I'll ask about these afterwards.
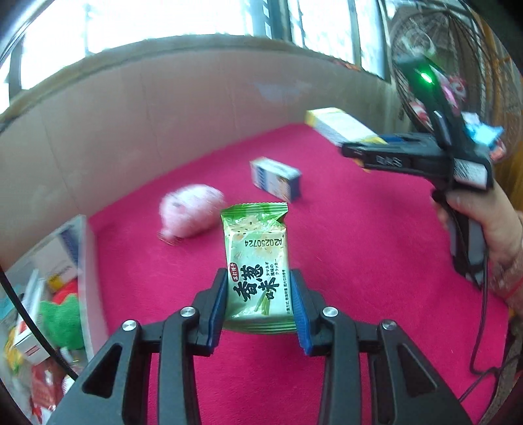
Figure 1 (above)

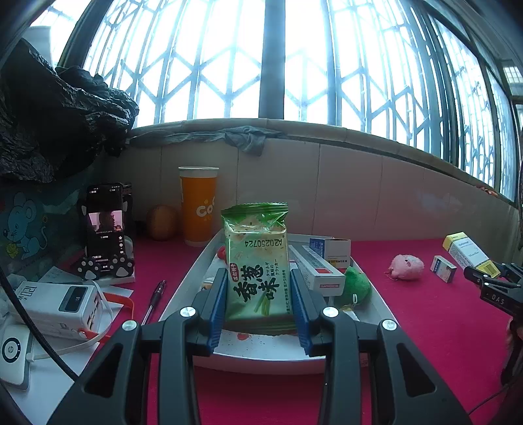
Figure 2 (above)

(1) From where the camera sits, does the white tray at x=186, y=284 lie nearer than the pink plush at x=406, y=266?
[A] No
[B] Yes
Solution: [B]
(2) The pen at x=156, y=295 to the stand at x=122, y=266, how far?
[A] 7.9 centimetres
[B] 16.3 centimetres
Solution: [A]
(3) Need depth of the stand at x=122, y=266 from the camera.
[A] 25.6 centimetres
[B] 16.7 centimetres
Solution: [A]
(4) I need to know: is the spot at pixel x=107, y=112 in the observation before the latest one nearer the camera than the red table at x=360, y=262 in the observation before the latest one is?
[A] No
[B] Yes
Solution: [A]
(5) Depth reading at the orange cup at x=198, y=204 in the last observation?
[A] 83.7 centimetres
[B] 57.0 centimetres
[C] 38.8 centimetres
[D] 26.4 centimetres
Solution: [C]
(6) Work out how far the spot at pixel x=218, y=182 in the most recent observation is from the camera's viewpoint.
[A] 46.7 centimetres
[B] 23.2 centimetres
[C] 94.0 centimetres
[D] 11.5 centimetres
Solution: [A]
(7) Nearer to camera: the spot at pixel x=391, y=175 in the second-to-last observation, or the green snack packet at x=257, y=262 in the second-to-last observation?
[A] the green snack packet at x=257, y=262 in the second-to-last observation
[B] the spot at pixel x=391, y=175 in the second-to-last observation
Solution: [A]
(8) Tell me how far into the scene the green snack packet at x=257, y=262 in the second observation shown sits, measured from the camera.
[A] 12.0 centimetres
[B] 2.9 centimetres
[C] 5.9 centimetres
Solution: [A]
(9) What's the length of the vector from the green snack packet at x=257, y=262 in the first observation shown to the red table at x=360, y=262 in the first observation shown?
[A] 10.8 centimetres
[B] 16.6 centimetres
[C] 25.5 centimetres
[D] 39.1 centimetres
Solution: [A]
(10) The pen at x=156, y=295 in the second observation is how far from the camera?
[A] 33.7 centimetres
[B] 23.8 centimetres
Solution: [B]
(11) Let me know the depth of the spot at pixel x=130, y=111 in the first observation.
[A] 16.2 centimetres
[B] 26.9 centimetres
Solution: [B]
